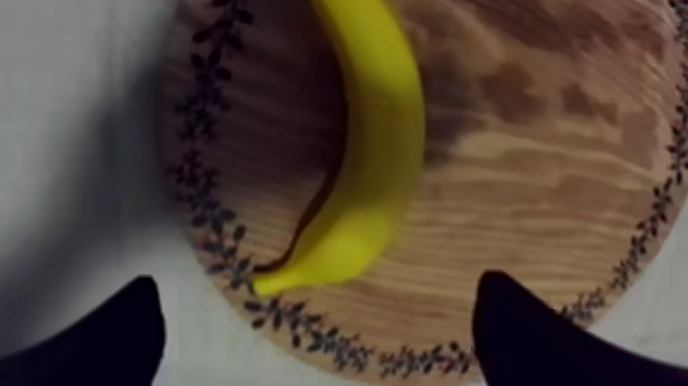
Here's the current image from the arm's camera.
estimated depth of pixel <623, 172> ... 10 inches
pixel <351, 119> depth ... 8 inches
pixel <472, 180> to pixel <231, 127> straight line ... 5 inches
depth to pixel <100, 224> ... 9 inches
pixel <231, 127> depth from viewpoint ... 8 inches
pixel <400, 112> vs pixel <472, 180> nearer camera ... Pixel <400, 112>
